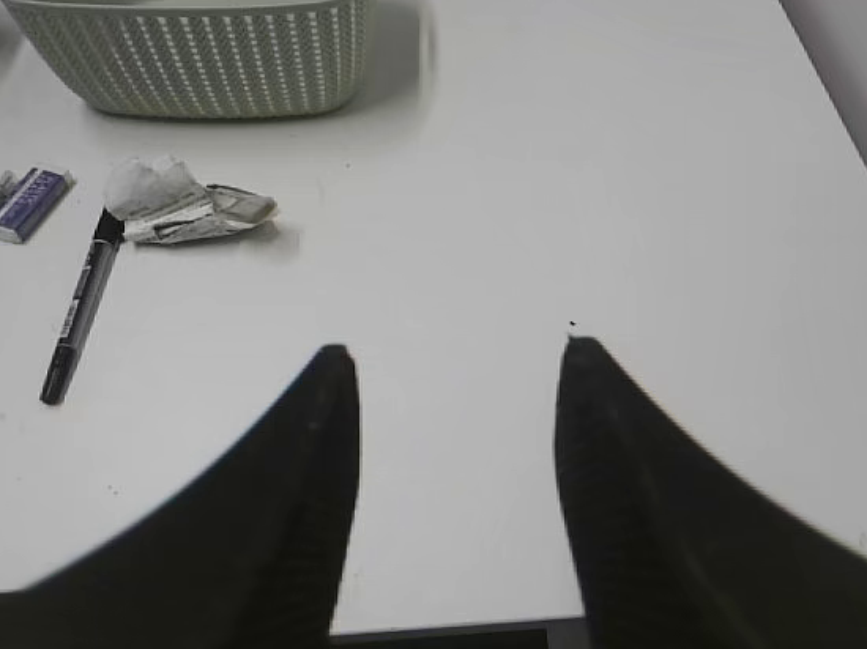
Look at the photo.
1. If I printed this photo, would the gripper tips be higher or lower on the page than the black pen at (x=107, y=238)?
lower
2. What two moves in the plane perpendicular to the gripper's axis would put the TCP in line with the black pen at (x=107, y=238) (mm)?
left: 180 millimeters, down: 93 millimeters
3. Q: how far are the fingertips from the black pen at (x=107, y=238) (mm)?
341 millimeters
